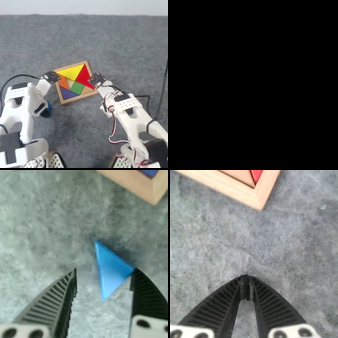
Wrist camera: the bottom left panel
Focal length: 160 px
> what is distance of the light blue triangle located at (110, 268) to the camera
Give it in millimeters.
114 millimeters
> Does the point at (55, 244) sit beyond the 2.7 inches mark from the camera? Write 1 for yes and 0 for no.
1
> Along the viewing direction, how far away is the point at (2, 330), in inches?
2.8 inches
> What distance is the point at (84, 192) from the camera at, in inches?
3.9 inches
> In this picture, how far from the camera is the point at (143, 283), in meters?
0.102 meters
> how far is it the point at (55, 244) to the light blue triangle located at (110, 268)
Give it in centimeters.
4.4 centimeters
